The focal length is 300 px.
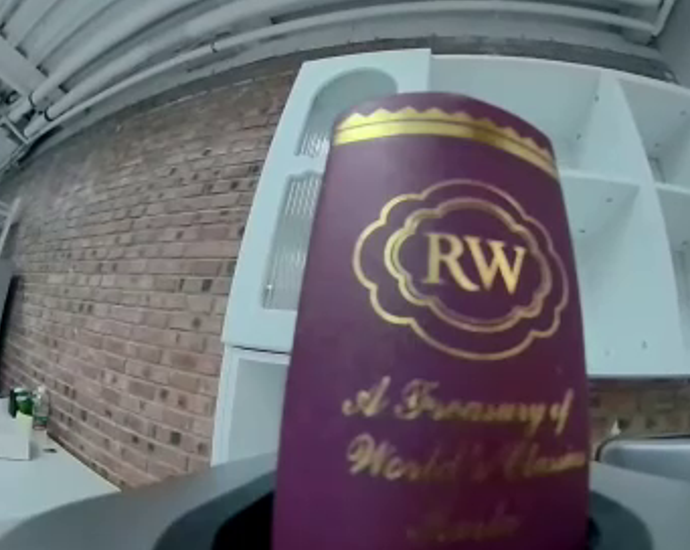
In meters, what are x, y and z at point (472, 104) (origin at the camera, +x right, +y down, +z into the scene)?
(0.027, -0.040, 0.061)

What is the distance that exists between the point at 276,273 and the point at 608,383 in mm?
756

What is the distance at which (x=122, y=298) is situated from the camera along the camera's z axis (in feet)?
3.469

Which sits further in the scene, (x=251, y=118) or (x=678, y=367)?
(x=251, y=118)

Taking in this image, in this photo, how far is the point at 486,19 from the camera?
100.8 centimetres

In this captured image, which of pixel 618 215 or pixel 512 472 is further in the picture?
pixel 618 215

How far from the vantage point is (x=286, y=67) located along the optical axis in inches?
49.16

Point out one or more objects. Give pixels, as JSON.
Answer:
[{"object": "maroon book", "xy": [438, 447]}]

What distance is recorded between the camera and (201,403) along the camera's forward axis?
81.6 cm

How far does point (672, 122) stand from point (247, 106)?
145.0cm

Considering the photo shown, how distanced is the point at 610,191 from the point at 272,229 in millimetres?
596

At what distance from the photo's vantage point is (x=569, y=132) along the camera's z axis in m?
0.624

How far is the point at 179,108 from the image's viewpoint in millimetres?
1397

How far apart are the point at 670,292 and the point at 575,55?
1.150 metres

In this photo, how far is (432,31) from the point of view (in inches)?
43.08

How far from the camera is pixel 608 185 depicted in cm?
39.7

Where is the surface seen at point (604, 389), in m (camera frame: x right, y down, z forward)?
(0.590, 0.263, 0.518)

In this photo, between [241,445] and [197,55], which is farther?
[197,55]
